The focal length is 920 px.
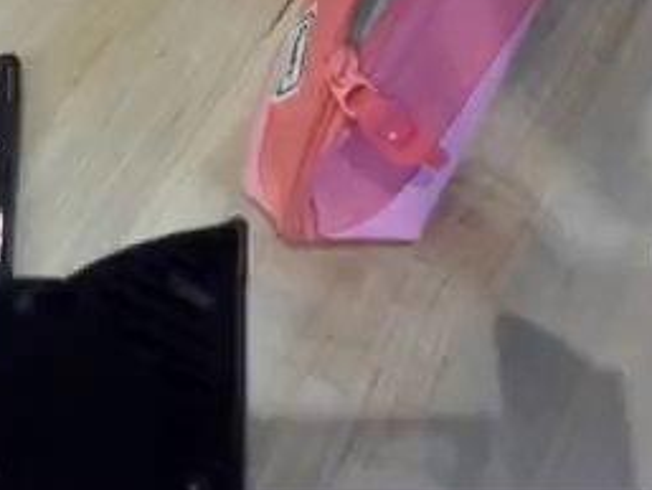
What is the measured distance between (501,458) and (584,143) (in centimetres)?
13.5

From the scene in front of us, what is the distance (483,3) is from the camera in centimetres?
34.4

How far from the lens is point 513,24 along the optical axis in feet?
1.215

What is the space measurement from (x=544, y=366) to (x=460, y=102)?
0.107 m

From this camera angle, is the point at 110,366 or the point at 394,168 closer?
the point at 110,366

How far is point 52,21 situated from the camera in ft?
1.306

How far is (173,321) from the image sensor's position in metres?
0.126

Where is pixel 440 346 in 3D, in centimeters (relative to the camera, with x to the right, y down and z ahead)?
(4.4, 3.9, 36.9)

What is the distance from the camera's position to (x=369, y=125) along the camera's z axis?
30.5 centimetres

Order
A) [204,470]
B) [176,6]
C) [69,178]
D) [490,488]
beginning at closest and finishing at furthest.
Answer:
[204,470] < [490,488] < [69,178] < [176,6]

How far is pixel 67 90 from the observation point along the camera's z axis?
389 millimetres

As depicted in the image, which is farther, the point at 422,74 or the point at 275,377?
the point at 275,377

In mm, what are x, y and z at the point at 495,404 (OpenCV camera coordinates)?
(64, 60, 364)

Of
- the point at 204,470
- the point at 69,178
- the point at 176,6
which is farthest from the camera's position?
the point at 176,6

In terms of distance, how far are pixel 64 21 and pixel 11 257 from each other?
11.0 centimetres

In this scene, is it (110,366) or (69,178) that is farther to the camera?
(69,178)

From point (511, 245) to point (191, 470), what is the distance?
29.3 centimetres

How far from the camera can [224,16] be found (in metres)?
0.404

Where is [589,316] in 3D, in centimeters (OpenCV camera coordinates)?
(10.3, 2.7, 37.6)

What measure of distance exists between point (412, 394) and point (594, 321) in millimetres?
78

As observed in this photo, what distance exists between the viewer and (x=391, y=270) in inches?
14.81

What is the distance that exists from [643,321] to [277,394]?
146 millimetres

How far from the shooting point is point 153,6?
40.3 cm
